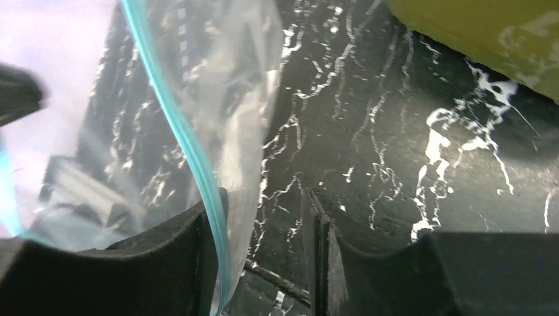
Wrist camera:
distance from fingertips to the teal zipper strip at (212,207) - 4 centimetres
